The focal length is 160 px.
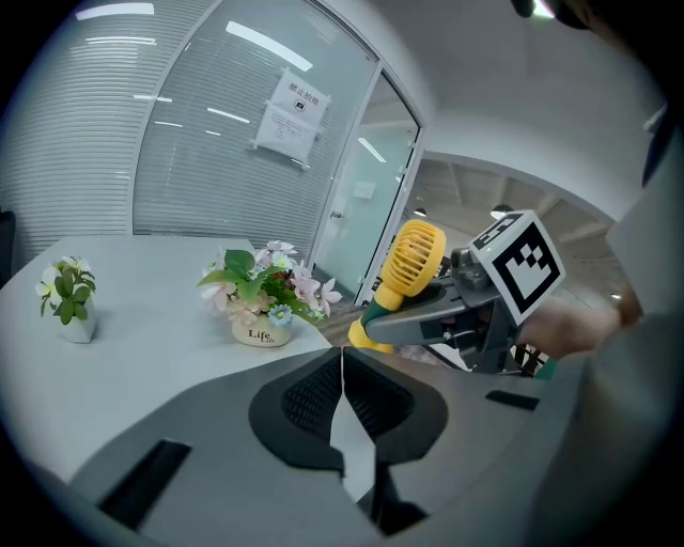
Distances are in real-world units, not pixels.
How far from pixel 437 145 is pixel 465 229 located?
11.714 ft

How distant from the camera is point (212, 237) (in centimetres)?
67.5

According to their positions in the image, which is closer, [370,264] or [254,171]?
[254,171]

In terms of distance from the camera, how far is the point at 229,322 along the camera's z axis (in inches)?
11.93

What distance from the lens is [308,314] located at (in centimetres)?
25.9

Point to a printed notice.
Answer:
(292, 112)

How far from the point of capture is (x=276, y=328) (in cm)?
27.6

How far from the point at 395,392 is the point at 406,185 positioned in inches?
76.43

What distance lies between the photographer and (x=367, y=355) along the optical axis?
0.299 ft

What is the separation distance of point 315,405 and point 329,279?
89.24 inches

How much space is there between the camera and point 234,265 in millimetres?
224

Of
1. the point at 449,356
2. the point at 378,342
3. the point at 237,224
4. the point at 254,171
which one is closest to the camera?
the point at 378,342

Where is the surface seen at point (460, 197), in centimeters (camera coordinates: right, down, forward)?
(316.6, -196.6, 346.8)

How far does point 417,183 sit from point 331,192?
4.173 metres

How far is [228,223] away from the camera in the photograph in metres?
0.725

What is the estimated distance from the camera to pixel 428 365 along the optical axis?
0.236 ft

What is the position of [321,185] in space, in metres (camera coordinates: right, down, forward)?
(-0.127, -0.567, 0.985)

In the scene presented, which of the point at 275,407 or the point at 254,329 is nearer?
the point at 275,407
